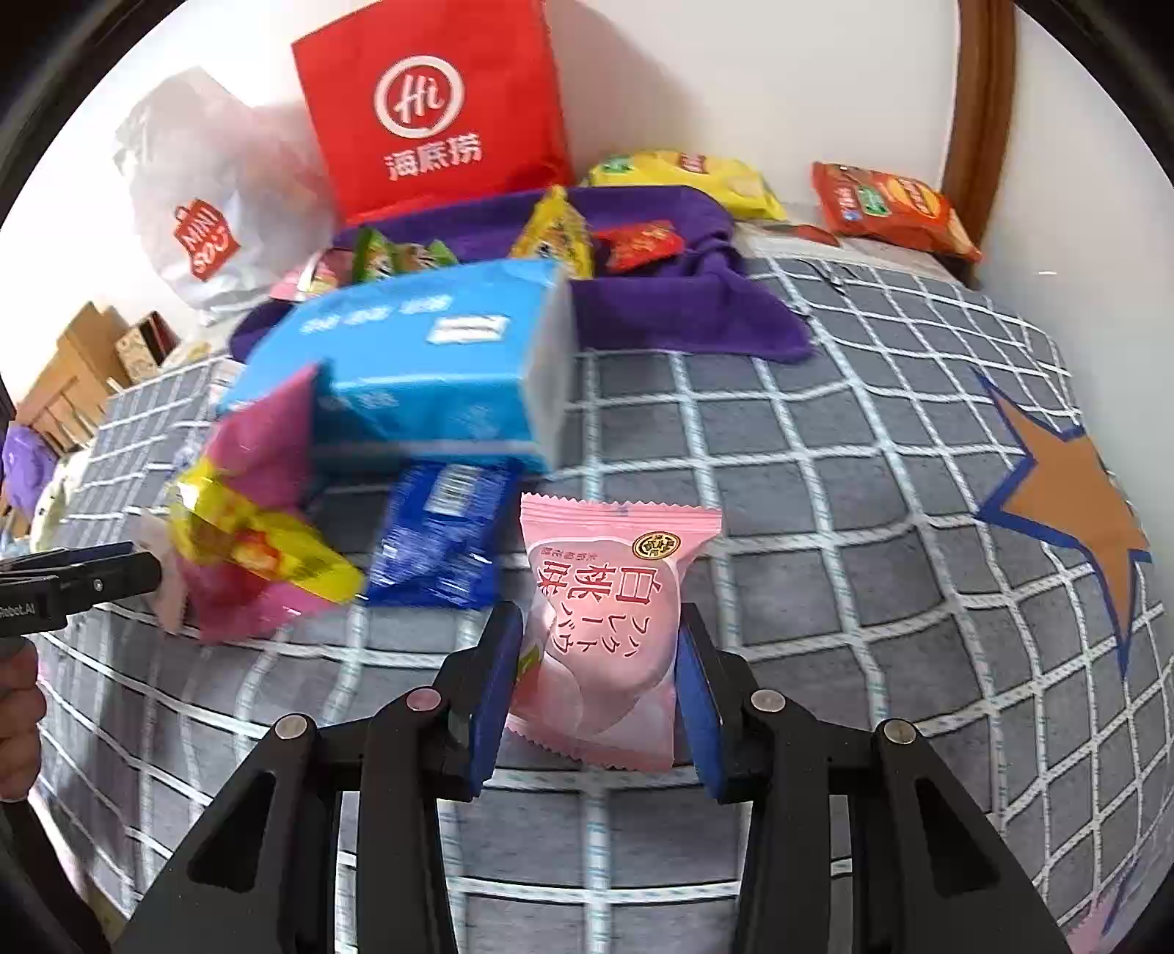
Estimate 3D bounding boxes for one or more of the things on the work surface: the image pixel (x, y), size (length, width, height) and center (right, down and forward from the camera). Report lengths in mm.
1. blue snack packet: [433, 548]; [55, 47, 16]; [-51, 20, 155] mm

